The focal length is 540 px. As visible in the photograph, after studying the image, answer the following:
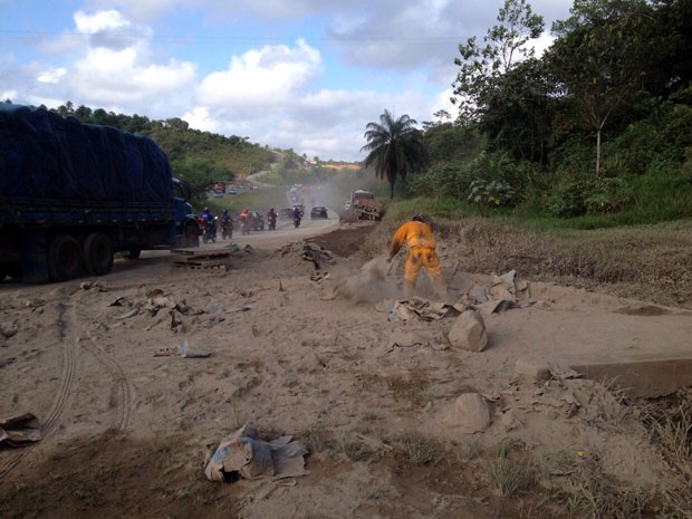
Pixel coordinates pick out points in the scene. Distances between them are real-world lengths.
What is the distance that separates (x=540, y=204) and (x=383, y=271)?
11641 mm

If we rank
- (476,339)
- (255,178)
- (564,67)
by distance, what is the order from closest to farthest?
(476,339) < (564,67) < (255,178)

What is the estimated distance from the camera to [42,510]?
3.08m

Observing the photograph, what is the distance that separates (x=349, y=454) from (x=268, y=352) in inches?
99.9

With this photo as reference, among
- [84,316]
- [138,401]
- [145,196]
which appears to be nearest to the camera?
[138,401]

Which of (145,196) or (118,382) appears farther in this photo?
(145,196)

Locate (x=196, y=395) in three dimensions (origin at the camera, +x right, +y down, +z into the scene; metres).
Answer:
(-1.32, 1.20, 4.73)

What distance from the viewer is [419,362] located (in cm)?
551

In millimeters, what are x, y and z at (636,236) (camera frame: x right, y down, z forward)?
(6376, -514, 11750)

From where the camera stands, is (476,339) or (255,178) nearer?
(476,339)

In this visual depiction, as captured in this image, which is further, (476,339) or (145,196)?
(145,196)

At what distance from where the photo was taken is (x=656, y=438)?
153 inches

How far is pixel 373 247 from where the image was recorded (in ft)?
46.1

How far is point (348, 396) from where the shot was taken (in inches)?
185

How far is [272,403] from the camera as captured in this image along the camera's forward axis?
4.57 metres

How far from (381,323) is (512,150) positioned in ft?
61.2

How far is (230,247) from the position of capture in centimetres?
1596

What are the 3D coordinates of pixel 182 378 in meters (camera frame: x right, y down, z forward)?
(-1.56, 1.14, 5.12)

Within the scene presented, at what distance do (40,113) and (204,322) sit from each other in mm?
7173

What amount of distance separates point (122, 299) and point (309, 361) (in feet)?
16.2

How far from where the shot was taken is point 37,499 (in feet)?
10.5

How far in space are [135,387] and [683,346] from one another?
5476 millimetres

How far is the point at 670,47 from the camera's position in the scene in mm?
20516
